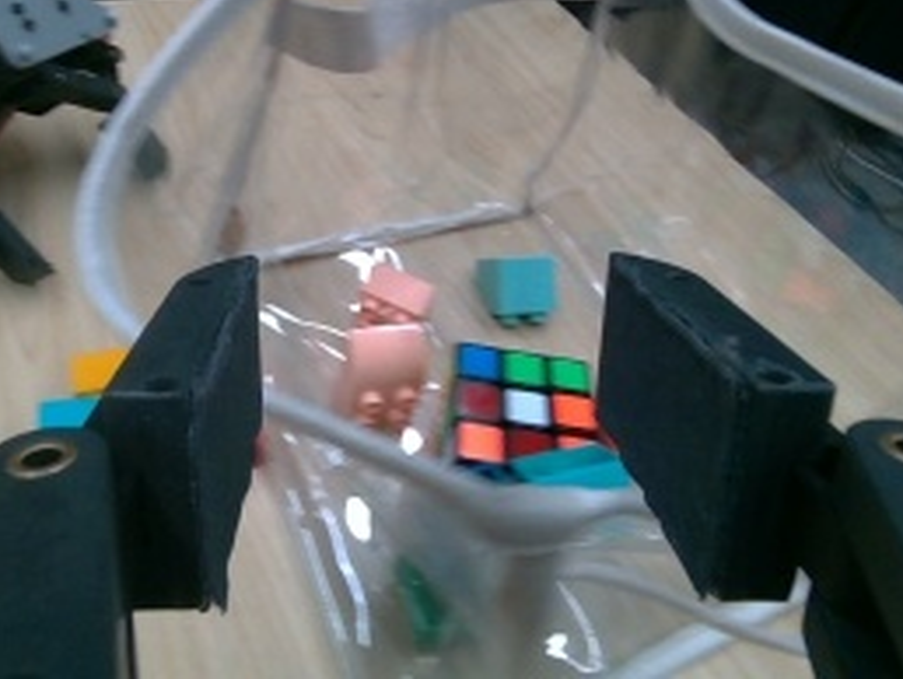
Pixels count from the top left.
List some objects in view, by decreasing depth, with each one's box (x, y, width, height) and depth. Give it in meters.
1. teal toy block: [476, 256, 80, 73]; 0.384 m
2. pink toy block: [357, 262, 77, 67]; 0.352 m
3. pink toy block: [332, 322, 98, 112]; 0.317 m
4. yellow block: [70, 346, 60, 50]; 0.300 m
5. rubik's cube: [448, 343, 164, 140]; 0.287 m
6. teal toy block: [38, 396, 60, 34]; 0.285 m
7. green plastic object: [396, 556, 56, 95]; 0.273 m
8. teal toy block: [511, 444, 123, 46]; 0.247 m

